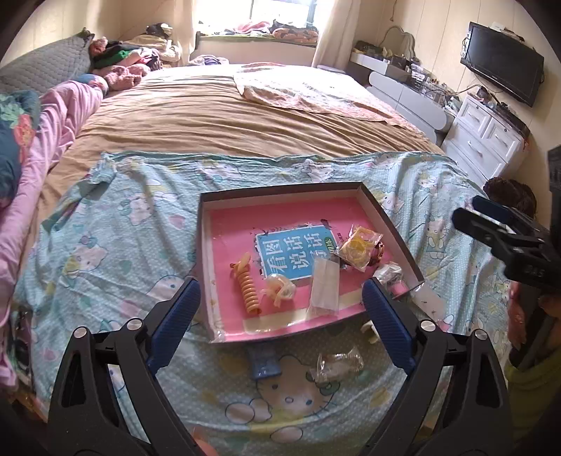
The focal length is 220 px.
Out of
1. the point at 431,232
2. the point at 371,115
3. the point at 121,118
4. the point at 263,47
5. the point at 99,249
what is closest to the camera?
the point at 99,249

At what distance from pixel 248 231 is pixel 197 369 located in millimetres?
209

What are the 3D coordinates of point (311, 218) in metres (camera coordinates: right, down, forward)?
(0.052, -0.009, 0.362)

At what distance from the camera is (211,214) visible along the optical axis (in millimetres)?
340

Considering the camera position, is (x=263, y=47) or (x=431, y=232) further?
(x=263, y=47)

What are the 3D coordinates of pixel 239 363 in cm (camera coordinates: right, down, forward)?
(-4.6, 15.7, 20.5)

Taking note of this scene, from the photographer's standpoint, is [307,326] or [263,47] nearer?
[307,326]

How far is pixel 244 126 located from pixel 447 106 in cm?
169.1

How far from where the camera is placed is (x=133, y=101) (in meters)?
0.69

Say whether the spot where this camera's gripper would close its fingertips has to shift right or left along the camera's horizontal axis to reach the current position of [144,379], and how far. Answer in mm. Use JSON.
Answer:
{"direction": "left", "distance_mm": 41}

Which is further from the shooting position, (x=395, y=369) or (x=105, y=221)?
(x=105, y=221)

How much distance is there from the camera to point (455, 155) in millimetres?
1120

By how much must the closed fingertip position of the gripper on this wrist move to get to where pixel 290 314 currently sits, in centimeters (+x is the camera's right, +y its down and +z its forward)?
(1.3, 7.7, 12.0)

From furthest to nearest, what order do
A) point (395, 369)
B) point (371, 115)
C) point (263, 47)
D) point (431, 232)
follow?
point (263, 47) > point (371, 115) > point (431, 232) > point (395, 369)

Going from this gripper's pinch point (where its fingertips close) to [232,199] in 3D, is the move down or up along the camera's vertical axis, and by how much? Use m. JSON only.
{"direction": "up", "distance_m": 0.075}

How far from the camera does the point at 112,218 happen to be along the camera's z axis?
30.9cm

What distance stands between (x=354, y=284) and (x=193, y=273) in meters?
0.23

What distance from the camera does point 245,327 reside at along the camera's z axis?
0.766 ft

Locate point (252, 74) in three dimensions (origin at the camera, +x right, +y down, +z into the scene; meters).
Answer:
(-0.155, -0.839, 1.002)

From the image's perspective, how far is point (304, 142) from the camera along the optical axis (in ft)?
1.77

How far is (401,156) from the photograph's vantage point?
549mm

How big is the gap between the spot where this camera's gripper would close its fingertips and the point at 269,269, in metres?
0.16

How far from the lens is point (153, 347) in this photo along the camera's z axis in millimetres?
62

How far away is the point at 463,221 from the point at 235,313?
0.843ft

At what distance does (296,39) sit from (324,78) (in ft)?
4.97

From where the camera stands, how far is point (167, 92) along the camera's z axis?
763mm

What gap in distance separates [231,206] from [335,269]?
0.19 meters
